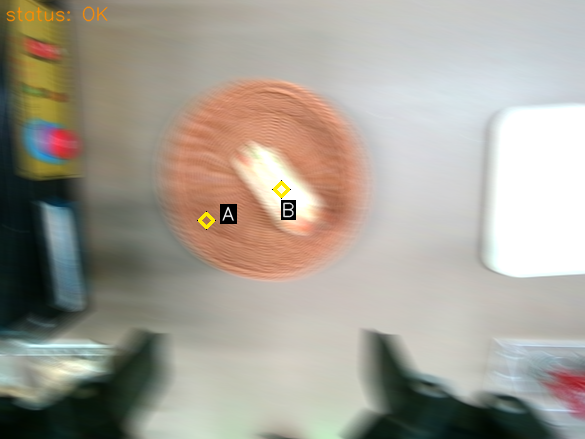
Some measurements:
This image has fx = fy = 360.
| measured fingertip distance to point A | 43 centimeters |
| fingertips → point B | 33 centimeters |
